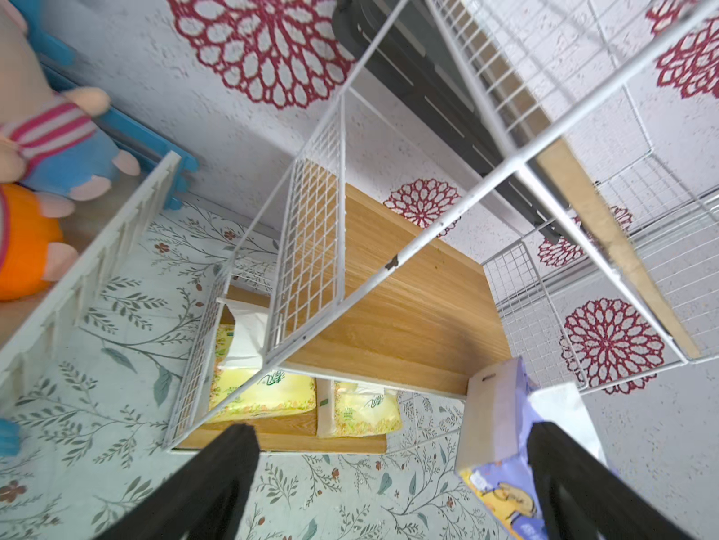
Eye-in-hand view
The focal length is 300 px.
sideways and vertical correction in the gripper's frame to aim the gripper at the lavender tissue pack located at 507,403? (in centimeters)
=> To center the lavender tissue pack located at 507,403 on the tool axis, the gripper moves 7.8 cm to the right and 9.6 cm down.
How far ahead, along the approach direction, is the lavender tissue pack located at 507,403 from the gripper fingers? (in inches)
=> The gripper's remaining advance to be level with the lavender tissue pack located at 507,403 is 3.7 in.
